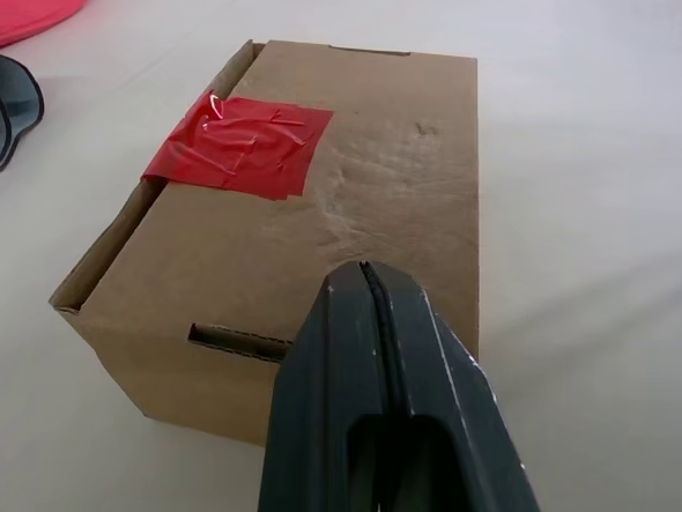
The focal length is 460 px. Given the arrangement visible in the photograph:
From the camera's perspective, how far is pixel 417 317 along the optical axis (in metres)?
0.071

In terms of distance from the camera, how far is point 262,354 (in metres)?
0.090

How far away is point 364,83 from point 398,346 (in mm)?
117

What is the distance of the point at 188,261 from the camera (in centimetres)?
10.1

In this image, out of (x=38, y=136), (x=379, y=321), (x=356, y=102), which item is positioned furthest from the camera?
(x=38, y=136)

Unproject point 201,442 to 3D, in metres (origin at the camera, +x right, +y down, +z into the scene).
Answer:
(-0.040, 0.053, 0.128)

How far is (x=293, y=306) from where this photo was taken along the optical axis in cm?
9.4

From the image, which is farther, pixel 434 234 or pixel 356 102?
pixel 356 102

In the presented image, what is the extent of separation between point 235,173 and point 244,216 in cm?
1.7

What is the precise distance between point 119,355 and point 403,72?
5.11 inches

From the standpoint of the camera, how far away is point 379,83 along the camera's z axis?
0.157 meters

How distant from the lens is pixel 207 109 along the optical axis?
0.459ft

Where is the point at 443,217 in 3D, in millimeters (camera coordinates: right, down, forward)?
(26, -10, 116)

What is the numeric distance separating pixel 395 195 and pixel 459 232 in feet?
0.064

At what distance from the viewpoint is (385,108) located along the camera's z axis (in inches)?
5.78

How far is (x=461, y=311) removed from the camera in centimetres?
9.6

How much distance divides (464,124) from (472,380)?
10.0cm

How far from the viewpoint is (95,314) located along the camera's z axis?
9.0cm

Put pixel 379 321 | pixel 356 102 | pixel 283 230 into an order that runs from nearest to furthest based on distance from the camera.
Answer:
pixel 379 321 → pixel 283 230 → pixel 356 102

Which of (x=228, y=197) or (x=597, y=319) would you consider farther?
(x=597, y=319)

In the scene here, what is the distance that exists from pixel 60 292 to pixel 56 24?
370 mm

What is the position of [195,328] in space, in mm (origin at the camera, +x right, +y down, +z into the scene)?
(-29, 15, 91)
